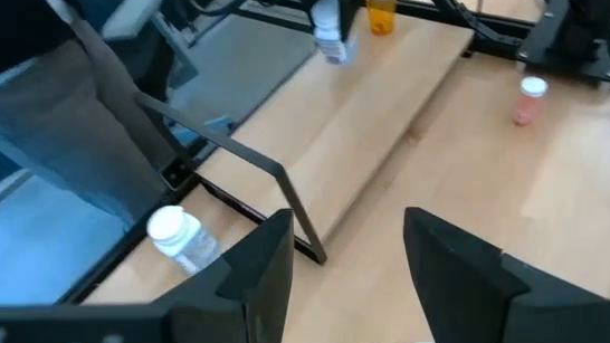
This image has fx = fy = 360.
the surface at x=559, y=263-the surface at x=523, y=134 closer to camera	surface at x=559, y=263
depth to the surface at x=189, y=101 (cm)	206.5
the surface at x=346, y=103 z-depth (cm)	49.2
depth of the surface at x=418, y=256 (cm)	9.5
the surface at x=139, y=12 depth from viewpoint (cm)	102.8
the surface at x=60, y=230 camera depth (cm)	169.1
